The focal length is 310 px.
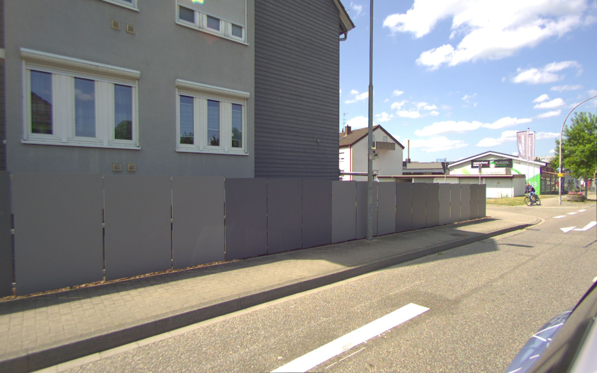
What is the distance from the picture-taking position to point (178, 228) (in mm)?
4801

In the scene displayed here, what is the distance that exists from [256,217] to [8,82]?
14.9 ft

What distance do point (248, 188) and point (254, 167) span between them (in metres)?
3.66

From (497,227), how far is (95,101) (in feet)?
38.8

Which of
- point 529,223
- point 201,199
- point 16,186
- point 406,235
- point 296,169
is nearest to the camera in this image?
point 16,186

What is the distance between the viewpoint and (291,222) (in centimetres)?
632

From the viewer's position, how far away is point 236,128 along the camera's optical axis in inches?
303

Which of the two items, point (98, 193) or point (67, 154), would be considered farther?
point (67, 154)

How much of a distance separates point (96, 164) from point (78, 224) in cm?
214

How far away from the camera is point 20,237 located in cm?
363

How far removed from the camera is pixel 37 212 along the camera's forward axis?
12.3 ft

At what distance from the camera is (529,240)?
875cm

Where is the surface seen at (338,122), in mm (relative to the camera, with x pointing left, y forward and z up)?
(-1629, 11450, 2175)

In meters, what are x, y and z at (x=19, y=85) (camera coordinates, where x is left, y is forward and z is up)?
(4.52, 5.08, 1.53)

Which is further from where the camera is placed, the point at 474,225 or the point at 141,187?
the point at 474,225

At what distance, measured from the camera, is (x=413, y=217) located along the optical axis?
9437 mm

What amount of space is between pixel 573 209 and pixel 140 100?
2378cm

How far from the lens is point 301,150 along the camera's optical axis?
34.1 ft

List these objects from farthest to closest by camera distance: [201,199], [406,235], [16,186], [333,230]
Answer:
[406,235] > [333,230] > [201,199] > [16,186]

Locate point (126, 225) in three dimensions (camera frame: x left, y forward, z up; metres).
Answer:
(2.38, 4.36, -0.58)

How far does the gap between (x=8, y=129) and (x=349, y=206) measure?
660 centimetres

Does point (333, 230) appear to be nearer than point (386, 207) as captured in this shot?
Yes

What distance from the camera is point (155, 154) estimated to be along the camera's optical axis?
6382 mm
